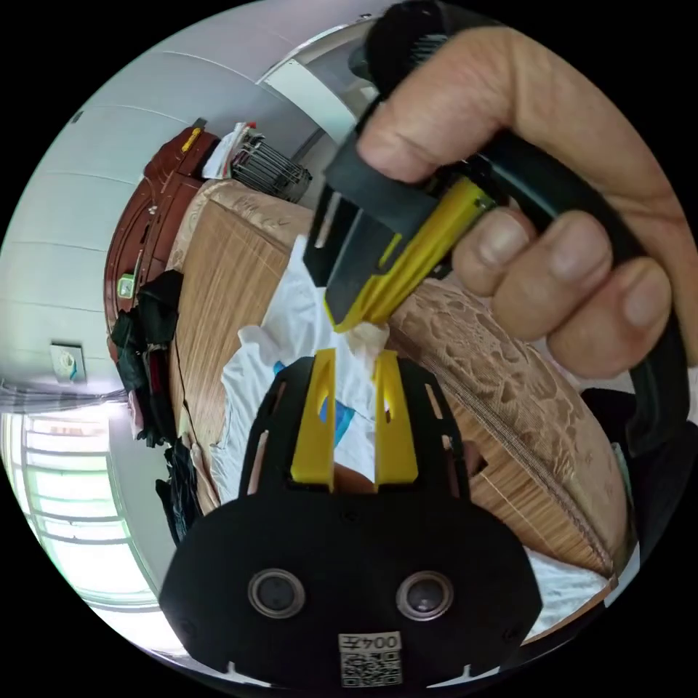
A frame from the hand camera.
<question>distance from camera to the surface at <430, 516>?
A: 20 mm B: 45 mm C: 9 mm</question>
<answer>B</answer>
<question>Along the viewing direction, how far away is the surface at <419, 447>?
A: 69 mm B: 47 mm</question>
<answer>A</answer>
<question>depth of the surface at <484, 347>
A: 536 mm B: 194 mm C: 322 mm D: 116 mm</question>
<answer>B</answer>
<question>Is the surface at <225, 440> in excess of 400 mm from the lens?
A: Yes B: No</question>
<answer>A</answer>
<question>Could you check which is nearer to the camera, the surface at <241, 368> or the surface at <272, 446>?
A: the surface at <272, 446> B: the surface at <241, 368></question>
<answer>A</answer>
